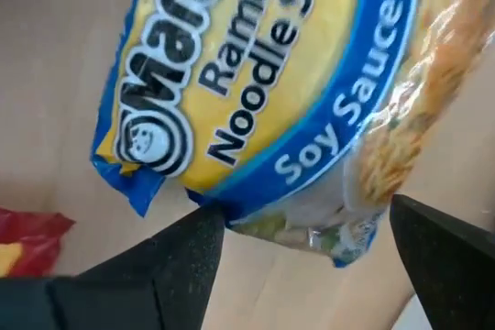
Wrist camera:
To bring the fingertips to the yellow-and-blue soy sauce packet at 258,109, the gripper must move 0.016 m left, 0.041 m up and 0.013 m back.
